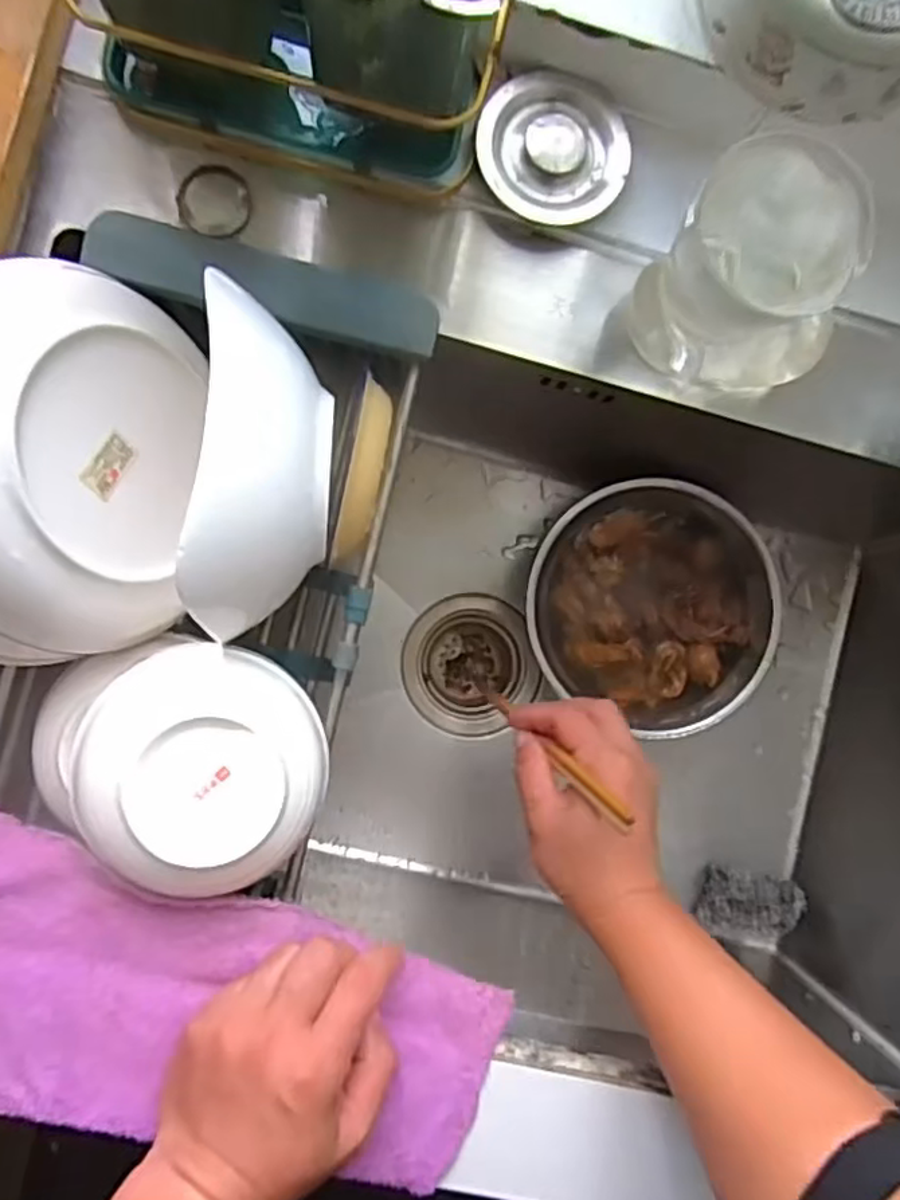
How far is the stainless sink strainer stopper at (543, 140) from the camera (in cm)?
44.3
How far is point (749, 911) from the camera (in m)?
0.612
